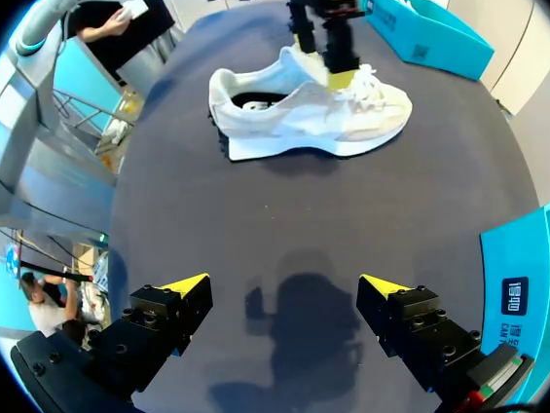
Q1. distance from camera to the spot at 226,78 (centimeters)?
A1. I'd estimate 20.8 centimeters.

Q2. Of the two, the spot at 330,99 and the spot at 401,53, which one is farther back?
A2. The spot at 401,53, I'd say.

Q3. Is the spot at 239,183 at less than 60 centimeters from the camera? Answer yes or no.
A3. Yes

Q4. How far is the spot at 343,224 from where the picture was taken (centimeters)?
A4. It's roughly 24.4 centimeters from the lens.

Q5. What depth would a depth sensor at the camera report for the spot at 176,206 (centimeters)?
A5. 28.7 centimeters, roughly.

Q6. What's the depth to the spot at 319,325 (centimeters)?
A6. It's 21.2 centimeters away.

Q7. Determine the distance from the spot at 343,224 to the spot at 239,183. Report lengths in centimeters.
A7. The distance is about 14.9 centimeters.

